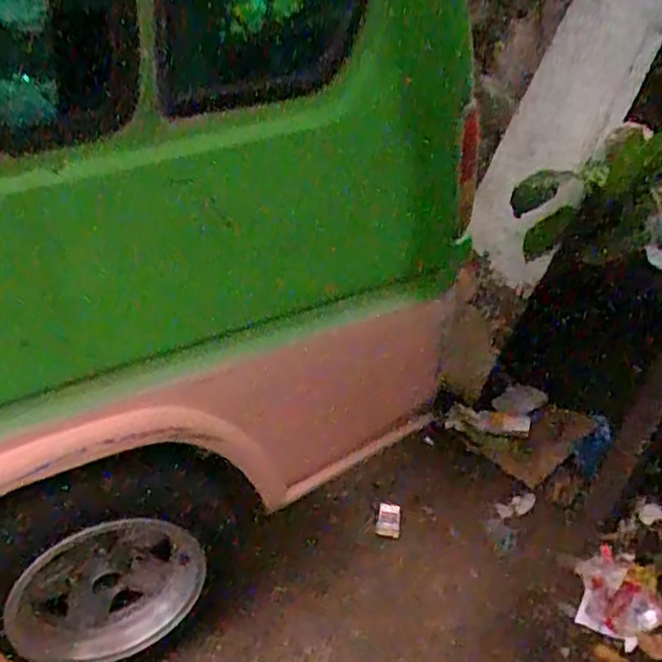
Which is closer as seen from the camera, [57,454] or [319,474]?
[57,454]

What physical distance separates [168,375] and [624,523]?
1156mm

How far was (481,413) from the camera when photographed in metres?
1.920

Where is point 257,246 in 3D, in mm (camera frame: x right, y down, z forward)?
(-88, -100, 799)

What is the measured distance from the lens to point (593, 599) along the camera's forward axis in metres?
1.439

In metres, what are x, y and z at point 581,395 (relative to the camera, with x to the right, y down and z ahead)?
(0.629, 0.163, 1.683)

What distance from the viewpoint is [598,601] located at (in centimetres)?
142.6

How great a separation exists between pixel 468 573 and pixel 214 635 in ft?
1.900

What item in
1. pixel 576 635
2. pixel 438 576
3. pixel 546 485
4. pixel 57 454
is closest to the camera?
pixel 57 454

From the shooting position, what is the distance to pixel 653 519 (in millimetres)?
1543

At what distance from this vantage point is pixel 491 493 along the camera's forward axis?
1862mm

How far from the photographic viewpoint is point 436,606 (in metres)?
1.518

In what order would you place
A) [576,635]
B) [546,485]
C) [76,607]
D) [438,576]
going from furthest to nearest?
[546,485], [438,576], [576,635], [76,607]

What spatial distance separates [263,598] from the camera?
62.31 inches

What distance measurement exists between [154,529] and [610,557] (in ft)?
3.329

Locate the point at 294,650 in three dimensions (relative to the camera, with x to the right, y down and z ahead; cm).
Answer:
(-7.6, 67.5, 141.3)

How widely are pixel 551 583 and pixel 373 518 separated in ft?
1.455

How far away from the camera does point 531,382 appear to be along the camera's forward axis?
174.8 cm

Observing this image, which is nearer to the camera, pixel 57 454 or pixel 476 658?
pixel 57 454

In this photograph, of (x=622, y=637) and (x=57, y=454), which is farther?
(x=622, y=637)

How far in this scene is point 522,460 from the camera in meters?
1.799

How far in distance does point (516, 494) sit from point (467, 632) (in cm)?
43.4

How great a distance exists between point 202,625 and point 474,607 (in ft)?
1.971
